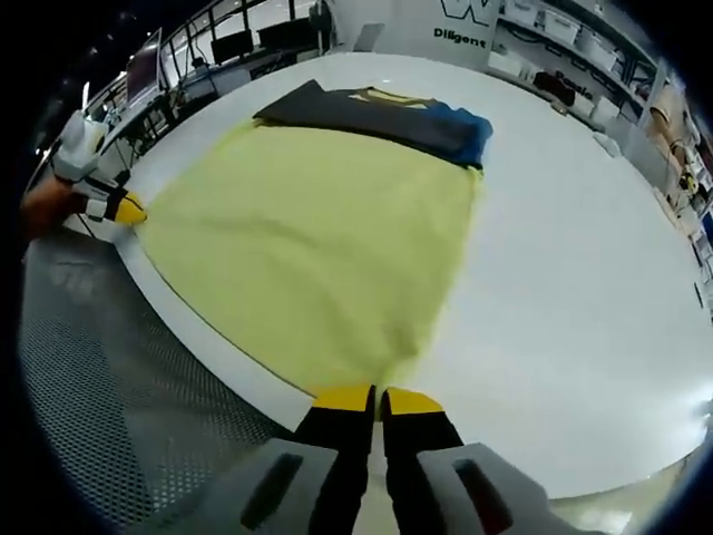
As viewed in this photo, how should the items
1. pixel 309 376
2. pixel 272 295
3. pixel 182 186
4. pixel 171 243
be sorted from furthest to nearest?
1. pixel 182 186
2. pixel 171 243
3. pixel 272 295
4. pixel 309 376

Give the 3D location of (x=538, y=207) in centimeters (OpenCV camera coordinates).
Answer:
(17.6, -7.5, 19.2)

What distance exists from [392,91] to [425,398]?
0.478 meters

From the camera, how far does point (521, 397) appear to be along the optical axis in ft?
0.368

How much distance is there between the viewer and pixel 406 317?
14.0cm

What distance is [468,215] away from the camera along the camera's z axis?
180 millimetres

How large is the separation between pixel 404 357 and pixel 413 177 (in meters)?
0.158

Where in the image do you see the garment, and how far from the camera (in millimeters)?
[312, 212], 180 millimeters

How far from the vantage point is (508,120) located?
312 millimetres

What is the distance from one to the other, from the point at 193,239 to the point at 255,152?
137mm

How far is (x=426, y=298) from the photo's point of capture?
0.145 metres

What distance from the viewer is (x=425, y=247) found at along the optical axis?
0.537 feet

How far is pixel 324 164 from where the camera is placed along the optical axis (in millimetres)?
213

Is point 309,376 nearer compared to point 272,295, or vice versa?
point 309,376

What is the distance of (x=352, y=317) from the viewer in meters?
0.140

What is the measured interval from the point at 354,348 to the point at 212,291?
0.114 metres

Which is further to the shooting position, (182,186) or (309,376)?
(182,186)

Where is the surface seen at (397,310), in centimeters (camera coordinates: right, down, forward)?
(1.7, 1.9, 14.2)

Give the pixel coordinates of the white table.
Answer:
[579, 255]
